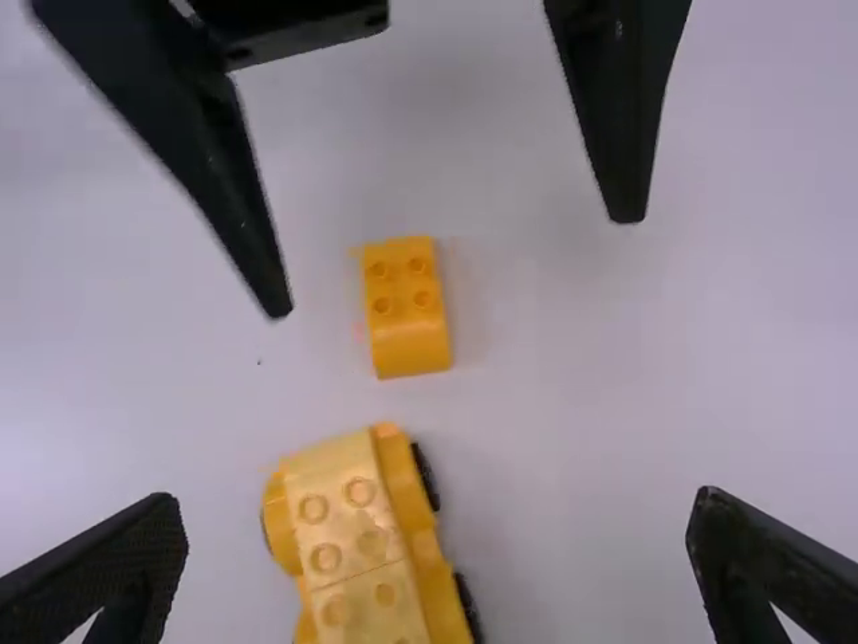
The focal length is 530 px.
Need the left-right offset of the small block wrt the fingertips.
Left: 10 mm.

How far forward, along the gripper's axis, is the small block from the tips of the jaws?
124 mm.

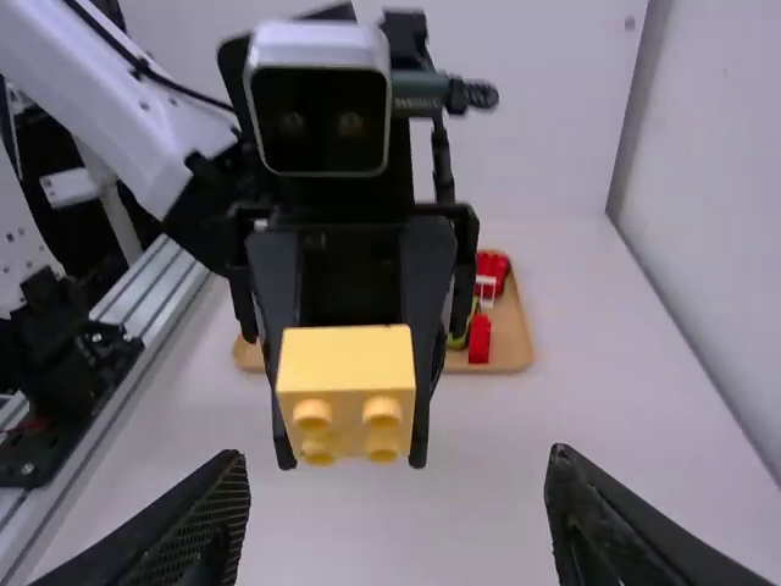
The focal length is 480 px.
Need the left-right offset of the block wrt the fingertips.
Left: 11 mm.

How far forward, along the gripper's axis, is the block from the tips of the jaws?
19 mm.

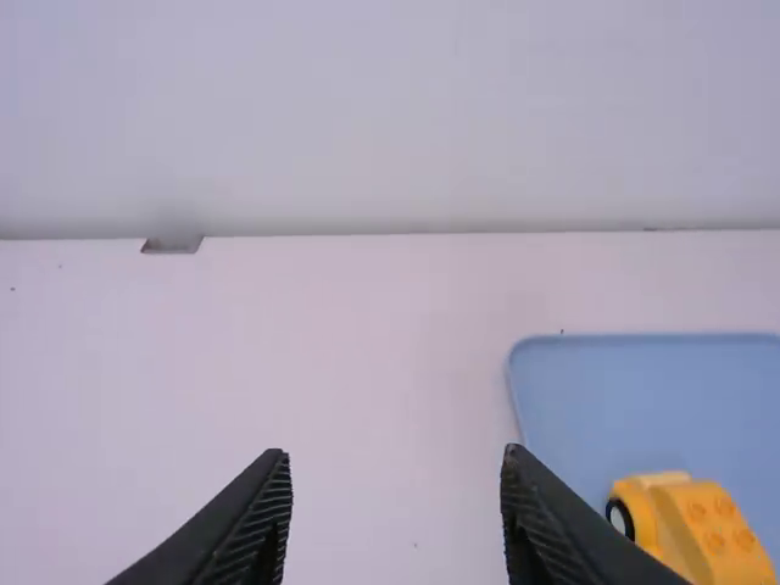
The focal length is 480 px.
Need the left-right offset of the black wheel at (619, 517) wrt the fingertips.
Right: 142 mm.

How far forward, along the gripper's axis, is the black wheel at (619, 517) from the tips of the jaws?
138 mm.

